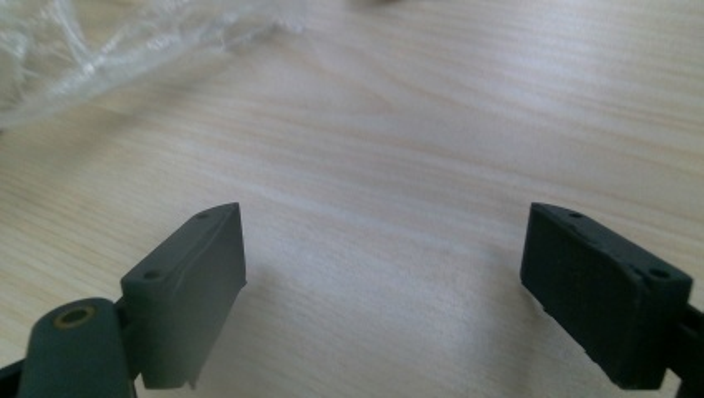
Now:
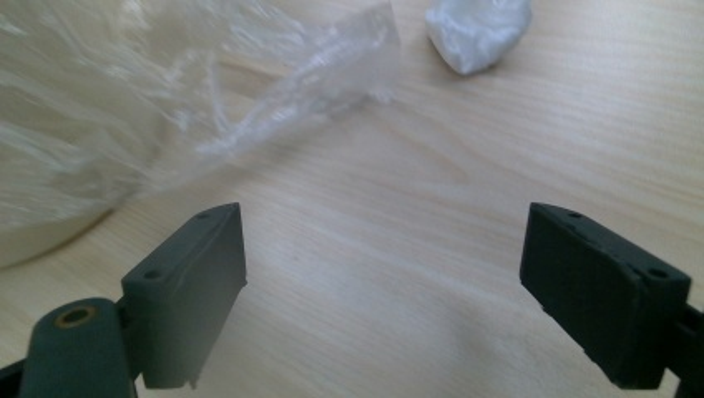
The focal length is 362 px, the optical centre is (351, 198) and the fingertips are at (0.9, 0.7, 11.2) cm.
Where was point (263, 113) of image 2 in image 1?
[133, 39]
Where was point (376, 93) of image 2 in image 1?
[286, 22]
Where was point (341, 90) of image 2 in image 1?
[239, 15]
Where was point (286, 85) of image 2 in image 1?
[161, 4]
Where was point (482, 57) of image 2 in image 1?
out of view
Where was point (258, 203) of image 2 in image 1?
[143, 151]
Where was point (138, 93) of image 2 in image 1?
out of view
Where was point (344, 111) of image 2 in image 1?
[247, 43]
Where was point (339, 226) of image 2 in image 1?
[239, 170]
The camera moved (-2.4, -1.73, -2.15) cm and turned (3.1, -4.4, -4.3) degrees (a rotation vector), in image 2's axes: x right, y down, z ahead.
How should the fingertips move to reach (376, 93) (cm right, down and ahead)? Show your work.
Match in image 1: (286, 22)
Lens distortion: small
Without the rotation = (286, 22) rotated by (-3.1, 4.4, 4.3) degrees = (328, 44)
Parallax in y = 44 - 93 = -49 px
Pixels from centre = 44 - 198 = -154 px
Depth = (focal length * move down - pixels from centre * move ahead) / parallax = (362 * (-1.73) - (-154) * (-2.15)) / (-49) = (-626.26 - 331.1) / (-49) = -957.36 / (-49) = 19.5 cm
Right of the camera = (x - centre x) * depth / focal length = (376 - 351) * 19.5 / 362 = 1.3 cm
Down from the camera = (y - centre y) * depth / focal length = (93 - 198) * 19.5 / 362 = -5.7 cm
From the fingertips = (right, down, depth) - fingertips = (1.3, -5.7, 19.5) - (0.9, 0.7, 11.2) = (0.4, -6.4, 8.3) cm
Would closing now pinch that exact spot? no
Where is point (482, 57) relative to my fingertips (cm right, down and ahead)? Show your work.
Match in image 1: out of view, so can't triangulate
Depth ~ 18.8 cm
Right of the camera = (x - centre x) * depth / focal length = (482 - 351) * 18.8 / 362 = 6.8 cm
Down from the camera = (y - centre y) * depth / focal length = (57 - 198) * 18.8 / 362 = -7.3 cm
From the fingertips = (right, down, depth) - fingertips = (6.8, -7.3, 18.8) - (0.9, 0.7, 11.2) = (5.9, -8.0, 7.6) cm
Would closing now pinch that exact spot? no
